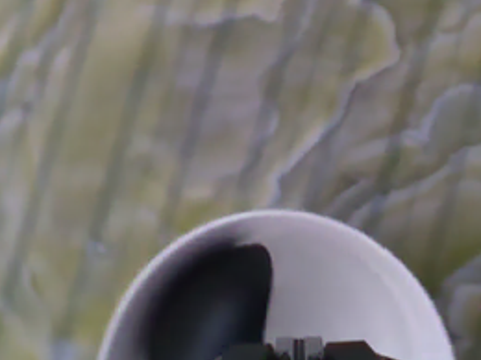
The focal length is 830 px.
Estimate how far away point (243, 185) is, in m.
0.50
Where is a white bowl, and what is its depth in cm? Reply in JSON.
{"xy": [350, 296], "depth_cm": 47.2}
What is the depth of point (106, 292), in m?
0.50
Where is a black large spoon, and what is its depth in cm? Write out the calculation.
Position in the image: (213, 303)
Edge pixels: (146, 338), (271, 280)
Apparent size = √((271 − 146)² + (338 − 280)²) = 138 px
Physical size ≈ 7.3 cm
Distance from the camera = focal length × physical size ÷ apparent size = 830 × 7.3 ÷ 138 = 43.9 cm
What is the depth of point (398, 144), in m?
0.50
